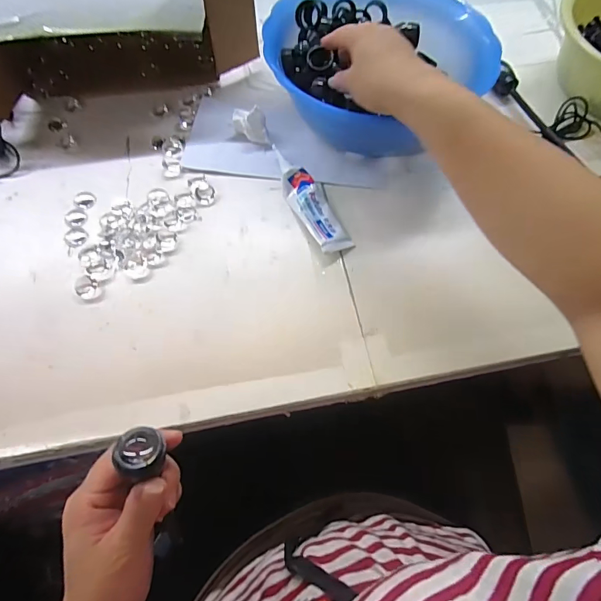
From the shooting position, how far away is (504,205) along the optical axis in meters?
0.29

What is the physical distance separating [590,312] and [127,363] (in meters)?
0.36

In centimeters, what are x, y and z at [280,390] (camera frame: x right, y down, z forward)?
(-1.7, 7.7, 34.8)

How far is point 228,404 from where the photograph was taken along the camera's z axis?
0.34m

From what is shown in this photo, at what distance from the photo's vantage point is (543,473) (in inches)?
22.74

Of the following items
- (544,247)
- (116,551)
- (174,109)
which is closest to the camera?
(116,551)

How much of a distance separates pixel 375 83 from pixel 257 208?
173mm

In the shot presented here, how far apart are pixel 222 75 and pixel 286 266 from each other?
0.978 ft

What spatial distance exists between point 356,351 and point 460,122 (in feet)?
0.67

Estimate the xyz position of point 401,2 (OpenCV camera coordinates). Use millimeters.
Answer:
(119, -352, 461)

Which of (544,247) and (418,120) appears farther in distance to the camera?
(418,120)

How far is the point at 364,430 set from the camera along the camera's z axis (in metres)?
0.79

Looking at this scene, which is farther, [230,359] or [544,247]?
[230,359]

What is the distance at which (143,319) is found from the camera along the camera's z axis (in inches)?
14.89

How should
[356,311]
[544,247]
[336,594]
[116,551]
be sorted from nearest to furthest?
[116,551] → [544,247] → [336,594] → [356,311]

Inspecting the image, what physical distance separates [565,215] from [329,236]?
0.21 m

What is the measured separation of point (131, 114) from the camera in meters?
0.50

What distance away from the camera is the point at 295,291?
39.3cm

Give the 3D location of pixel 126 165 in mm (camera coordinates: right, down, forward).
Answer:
(-199, -155, 463)

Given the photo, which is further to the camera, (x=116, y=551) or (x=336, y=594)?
(x=336, y=594)

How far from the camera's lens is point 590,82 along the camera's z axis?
456 millimetres

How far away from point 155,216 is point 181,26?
8.12 inches

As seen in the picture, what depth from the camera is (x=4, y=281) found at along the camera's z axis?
0.40 metres
